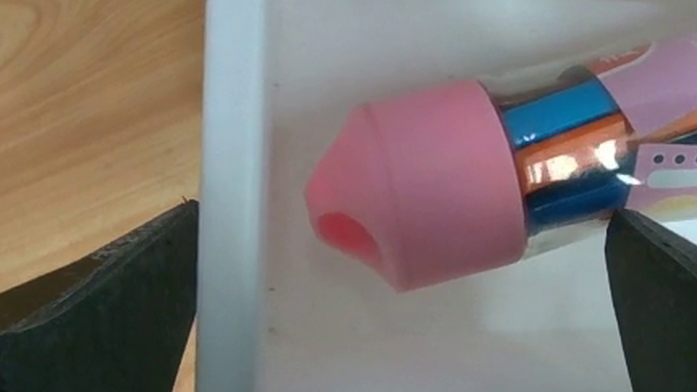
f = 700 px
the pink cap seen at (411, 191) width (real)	42 mm.
